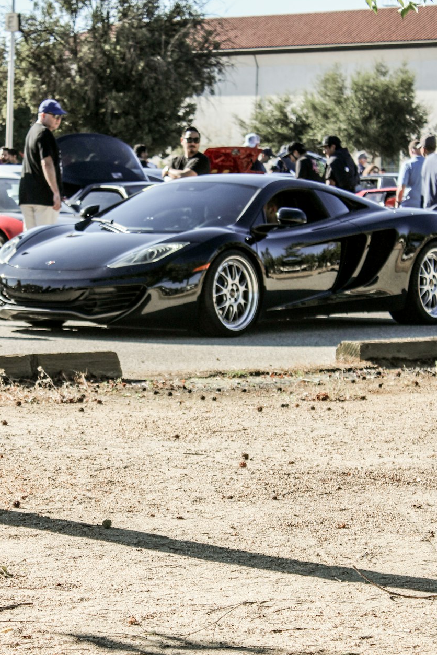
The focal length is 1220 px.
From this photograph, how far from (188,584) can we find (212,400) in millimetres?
3413

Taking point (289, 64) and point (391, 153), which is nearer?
point (391, 153)

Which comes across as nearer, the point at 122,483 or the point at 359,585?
the point at 359,585

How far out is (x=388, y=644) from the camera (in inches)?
126

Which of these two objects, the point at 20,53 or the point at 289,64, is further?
the point at 289,64

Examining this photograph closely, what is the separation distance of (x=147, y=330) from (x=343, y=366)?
2751 mm

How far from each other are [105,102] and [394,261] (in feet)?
98.8

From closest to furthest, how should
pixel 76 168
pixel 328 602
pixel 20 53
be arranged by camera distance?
pixel 328 602 < pixel 76 168 < pixel 20 53

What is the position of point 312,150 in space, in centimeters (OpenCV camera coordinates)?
(512, -960, 6609)

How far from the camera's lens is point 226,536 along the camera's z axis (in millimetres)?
4224

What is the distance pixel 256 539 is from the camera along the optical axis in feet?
13.8

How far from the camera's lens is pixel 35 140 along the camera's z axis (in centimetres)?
1218

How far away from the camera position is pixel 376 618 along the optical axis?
135 inches

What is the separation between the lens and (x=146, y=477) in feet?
16.6

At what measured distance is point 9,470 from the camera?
5.04 meters

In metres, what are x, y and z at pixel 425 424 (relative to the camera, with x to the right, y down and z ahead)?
(1.09, 0.51, 6.43)

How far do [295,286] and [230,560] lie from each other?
6743 mm

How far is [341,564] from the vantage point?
12.9ft

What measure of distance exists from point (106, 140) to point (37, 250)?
8566mm

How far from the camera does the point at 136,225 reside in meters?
10.6

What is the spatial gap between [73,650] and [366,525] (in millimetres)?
1622

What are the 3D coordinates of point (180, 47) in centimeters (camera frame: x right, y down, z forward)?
(-124, -916, 3972)

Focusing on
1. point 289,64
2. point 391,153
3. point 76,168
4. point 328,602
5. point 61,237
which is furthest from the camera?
point 289,64
